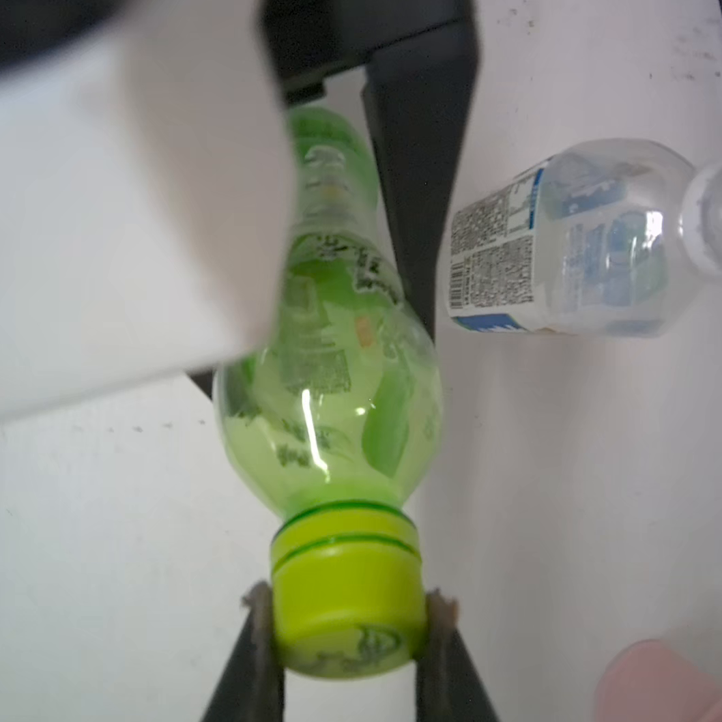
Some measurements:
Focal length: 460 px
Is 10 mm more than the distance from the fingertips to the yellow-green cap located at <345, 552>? No
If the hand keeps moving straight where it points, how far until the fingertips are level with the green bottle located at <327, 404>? 19 mm
